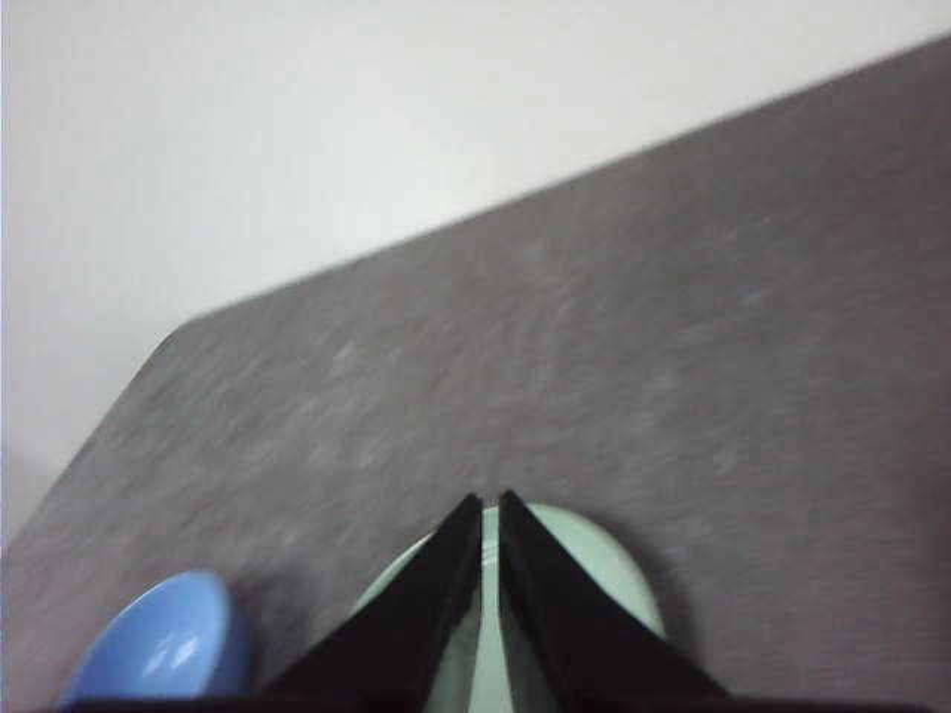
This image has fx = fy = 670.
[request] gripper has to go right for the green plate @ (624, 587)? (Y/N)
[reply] Y
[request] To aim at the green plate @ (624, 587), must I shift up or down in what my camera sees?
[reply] Down
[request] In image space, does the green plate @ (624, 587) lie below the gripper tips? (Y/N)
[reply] Y
